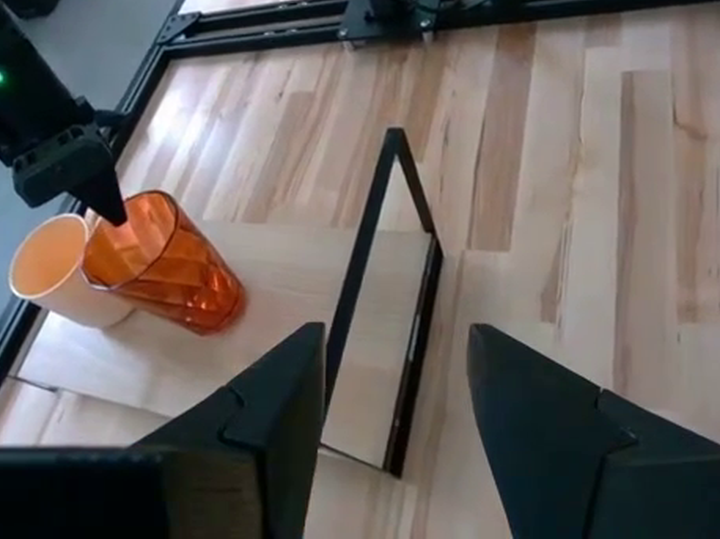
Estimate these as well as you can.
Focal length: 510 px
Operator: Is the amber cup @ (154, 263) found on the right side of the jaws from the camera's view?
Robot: no
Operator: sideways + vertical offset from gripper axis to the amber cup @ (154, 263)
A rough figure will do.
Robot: You'd move 16 cm left and 7 cm down.
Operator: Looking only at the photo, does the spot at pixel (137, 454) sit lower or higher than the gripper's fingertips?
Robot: The spot at pixel (137, 454) is lower in the photo.
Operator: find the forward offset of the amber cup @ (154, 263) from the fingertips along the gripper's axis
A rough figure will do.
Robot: 25 cm ahead.
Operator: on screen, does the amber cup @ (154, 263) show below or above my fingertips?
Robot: In the picture, the amber cup @ (154, 263) is above the fingertips.
